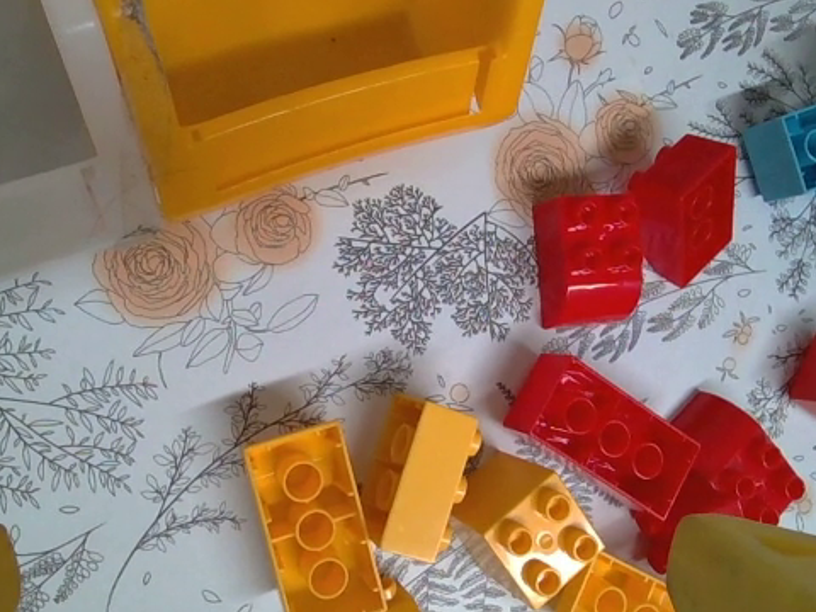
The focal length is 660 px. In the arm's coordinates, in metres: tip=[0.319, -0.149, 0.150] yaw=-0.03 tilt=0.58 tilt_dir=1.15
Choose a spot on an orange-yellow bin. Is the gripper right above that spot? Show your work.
Orange-yellow bin: pixel (294, 34)
Spot straight below the gripper: (254, 447)
Error right in the picture ≈ 0.017 m
Error up in the picture ≈ 0.140 m
Picture right, in the arm's axes = (cos(yaw), sin(yaw)) = (cos(-0.03), sin(-0.03)) = (1.000, -0.030)
Picture up, in the arm's axes = (-sin(yaw), cos(yaw)) = (0.030, 1.000)
Move = error right × picture right + error up × picture up = 0.017 × (1.000, -0.030) + 0.140 × (0.030, 1.000) = (0.021, 0.139) m
Goal = tip + move = (0.319, -0.149) + (0.021, 0.139) = (0.340, -0.010) m
Distance to move = √(0.021² + 0.139²) = 0.141 m
Lined up (within 0.02 m)? 0.141 ≥ 0.02, so no
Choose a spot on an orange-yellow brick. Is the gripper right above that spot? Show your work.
Orange-yellow brick: pixel (415, 483)
Spot straight below the gripper: (254, 447)
Error right in the picture ≈ 0.048 m
Error up in the picture ≈ -0.012 m
Picture right, in the arm's axes = (cos(yaw), sin(yaw)) = (cos(-0.03), sin(-0.03)) = (1.000, -0.030)
Picture up, in the arm's axes = (-sin(yaw), cos(yaw)) = (0.030, 1.000)
Move = error right × picture right + error up × picture up = 0.048 × (1.000, -0.030) + (-0.012) × (0.030, 1.000) = (0.048, -0.013) m
Goal = tip + move = (0.319, -0.149) + (0.048, -0.013) = (0.367, -0.162) m
Distance to move = √(0.048² + (-0.013)²) = 0.050 m
Lined up (within 0.02 m)? 0.050 ≥ 0.02, so no
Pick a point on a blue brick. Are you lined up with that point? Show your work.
Blue brick: pixel (799, 152)
Spot straight below the gripper: (254, 447)
Error right in the picture ≈ 0.215 m
Error up in the picture ≈ 0.104 m
Picture right, in the arm's axes = (cos(yaw), sin(yaw)) = (cos(-0.03), sin(-0.03)) = (1.000, -0.030)
Picture up, in the arm's axes = (-sin(yaw), cos(yaw)) = (0.030, 1.000)
Move = error right × picture right + error up × picture up = 0.215 × (1.000, -0.030) + 0.104 × (0.030, 1.000) = (0.218, 0.098) m
Goal = tip + move = (0.319, -0.149) + (0.218, 0.098) = (0.537, -0.051) m
Distance to move = √(0.218² + 0.098²) = 0.239 m
Lined up (within 0.02 m)? 0.239 ≥ 0.02, so no
